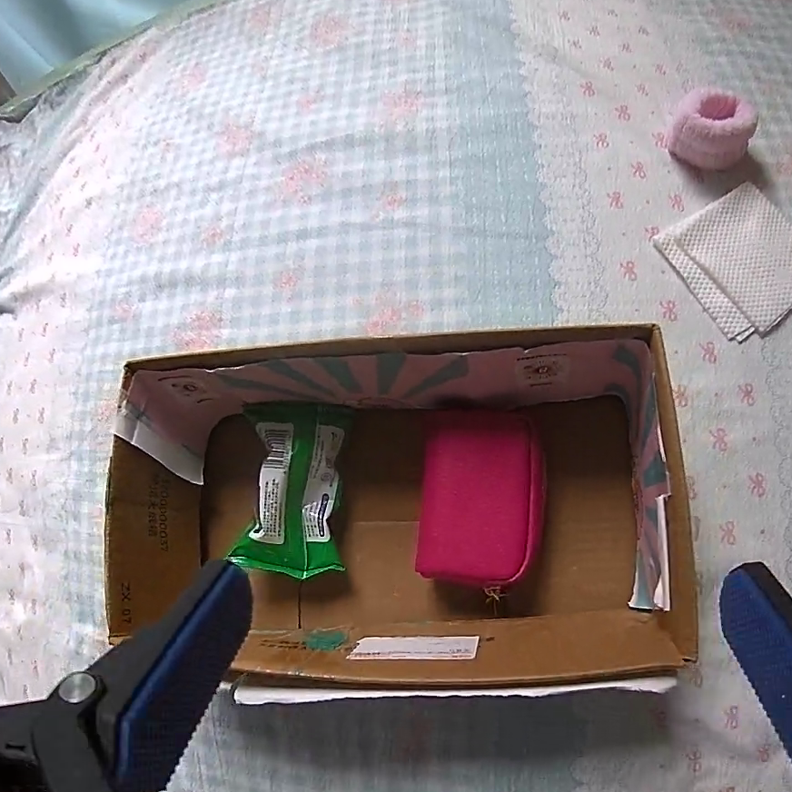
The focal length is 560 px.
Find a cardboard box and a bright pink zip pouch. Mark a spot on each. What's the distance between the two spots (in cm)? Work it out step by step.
Cardboard box: at (463, 657), depth ~ 24.2 cm
Bright pink zip pouch: at (481, 498), depth ~ 29.5 cm
Offset in the image plane ~ 6.9 cm
Depth offset = 29.5 - 24.2 = 5.3 cm
Straight-line distance = sqrt(offset in the image plane**2 + depth offset**2) = sqrt(6.9**2 + 5.3**2) = 8.7 cm
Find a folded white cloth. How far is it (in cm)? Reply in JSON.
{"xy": [740, 262], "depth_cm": 34.6}
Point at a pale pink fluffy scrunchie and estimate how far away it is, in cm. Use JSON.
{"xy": [713, 127], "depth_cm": 33.0}
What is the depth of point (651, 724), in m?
0.283
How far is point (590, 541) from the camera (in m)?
0.316
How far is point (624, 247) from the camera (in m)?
0.363
